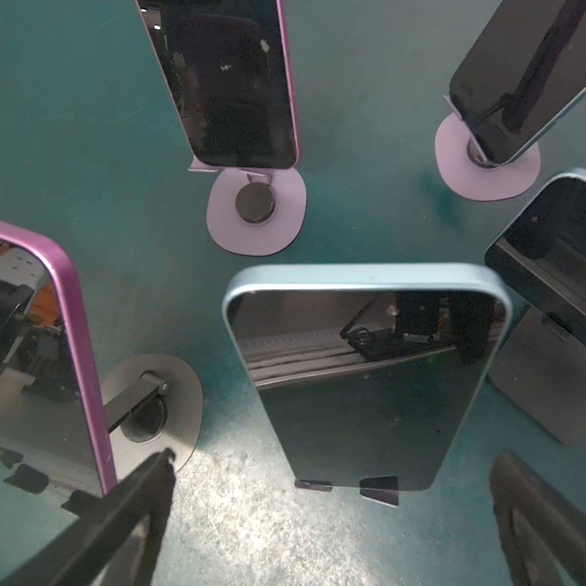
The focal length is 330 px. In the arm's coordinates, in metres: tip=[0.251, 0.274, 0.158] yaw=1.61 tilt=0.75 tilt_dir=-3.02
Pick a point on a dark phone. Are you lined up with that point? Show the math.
Dark phone: pixel (219, 50)
Where the gripper would land, going straight down: (337, 445)
Offset right in the image ≈ -0.057 m
Offset up in the image ≈ 0.175 m
Image right, in the arm's axes = (cos(yaw), sin(yaw)) = (cos(1.61), sin(1.61)) = (-0.039, 0.999)
Image up, in the arm's axes = (-sin(yaw), cos(yaw)) = (-0.999, -0.039)
Move = offset right * image right + offset up * image up = -0.057 * (-0.039, 0.999) + 0.175 * (-0.999, -0.039) = (-0.173, -0.064) m
New position = tip + move = (0.251, 0.274) + (-0.173, -0.064) = (0.078, 0.210) m
Length of the move = sqrt((-0.173)^2 + (-0.064)^2) = 0.184 m
Lined up (within 0.02 m)? 0.184 >= 0.02, so no
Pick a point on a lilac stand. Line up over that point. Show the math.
Lilac stand: pixel (483, 184)
Where the gripper would land, going straight down: (337, 445)
Offset right in the image ≈ 0.115 m
Offset up in the image ≈ 0.167 m
Image right, in the arm's axes = (cos(yaw), sin(yaw)) = (cos(1.61), sin(1.61)) = (-0.039, 0.999)
Image up, in the arm's axes = (-sin(yaw), cos(yaw)) = (-0.999, -0.039)
Move = offset right * image right + offset up * image up = 0.115 * (-0.039, 0.999) + 0.167 * (-0.999, -0.039) = (-0.171, 0.108) m
New position = tip + move = (0.251, 0.274) + (-0.171, 0.108) = (0.080, 0.382) m
Length of the move = sqrt((-0.171)^2 + 0.108^2) = 0.202 m
Lined up before the move (within 0.02 m)? 0.202 >= 0.02, so no
